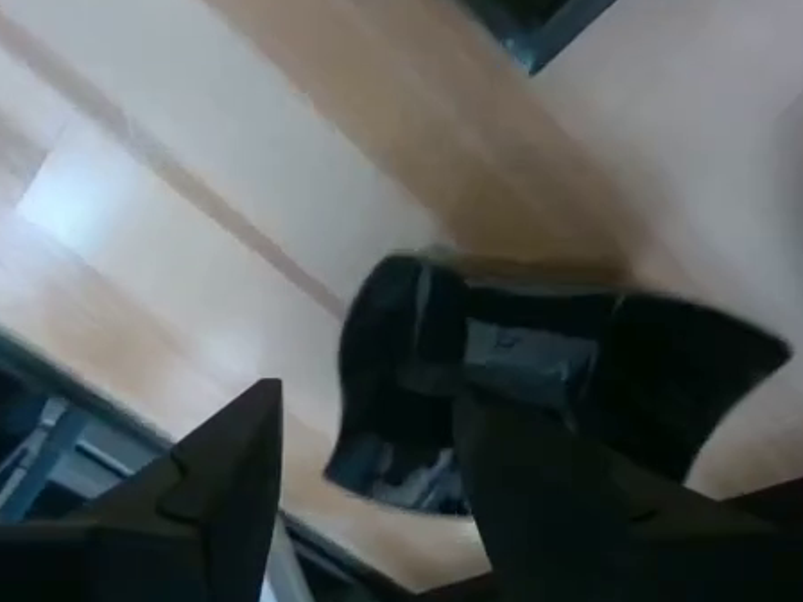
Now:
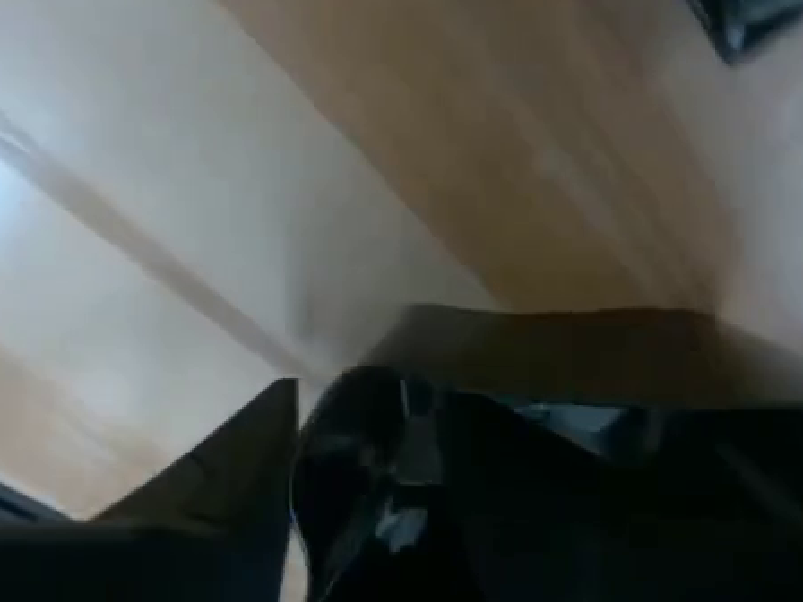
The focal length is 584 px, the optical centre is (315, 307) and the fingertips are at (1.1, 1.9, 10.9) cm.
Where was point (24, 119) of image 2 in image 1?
[149, 121]
